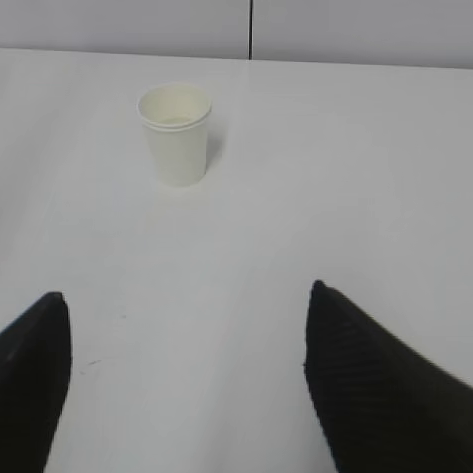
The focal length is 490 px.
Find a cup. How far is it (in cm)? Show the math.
Pixel: (176, 134)
Opposite edges: (168, 85), (195, 182)
Size in pixels = √((195 - 168)² + (182 - 85)²) = 101 px
Physical size ≈ 10.3 cm
Distance = focal length × physical size / size in pixels = 490 × 10.3 / 101 = 50.0 cm
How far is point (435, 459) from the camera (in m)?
0.07
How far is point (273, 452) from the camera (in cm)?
33.0
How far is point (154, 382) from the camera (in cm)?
36.9
